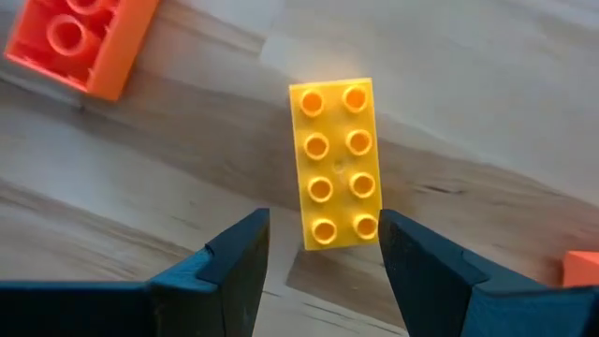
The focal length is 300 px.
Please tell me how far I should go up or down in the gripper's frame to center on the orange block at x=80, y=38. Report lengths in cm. 6.4 centimetres up
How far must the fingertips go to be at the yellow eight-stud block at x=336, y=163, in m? 0.023 metres
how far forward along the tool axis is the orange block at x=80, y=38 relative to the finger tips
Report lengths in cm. 2.6 centimetres
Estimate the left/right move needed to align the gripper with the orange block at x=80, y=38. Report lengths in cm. 9.3 centimetres left
